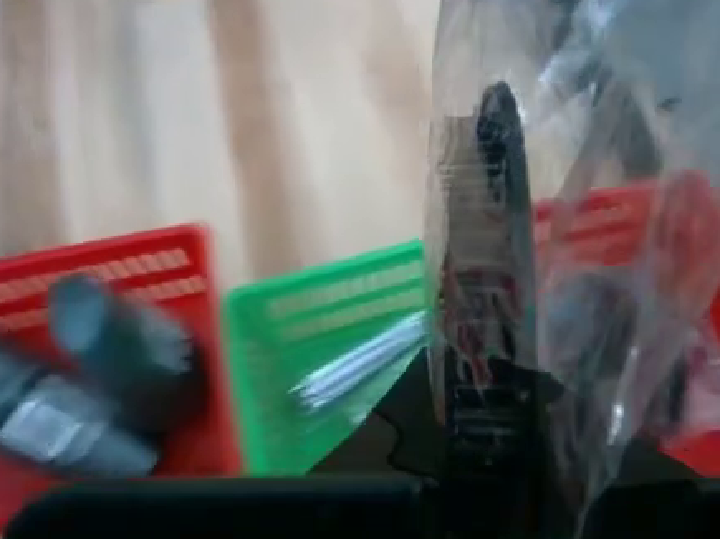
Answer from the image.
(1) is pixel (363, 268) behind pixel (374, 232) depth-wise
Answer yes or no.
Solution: no
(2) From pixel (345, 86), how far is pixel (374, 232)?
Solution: 10.6 cm
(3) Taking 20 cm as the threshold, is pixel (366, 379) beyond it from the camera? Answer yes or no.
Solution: yes
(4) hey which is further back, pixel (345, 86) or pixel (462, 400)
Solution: pixel (345, 86)
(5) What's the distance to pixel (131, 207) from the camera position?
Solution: 31.8 cm
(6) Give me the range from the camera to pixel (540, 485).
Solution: 6.5 cm
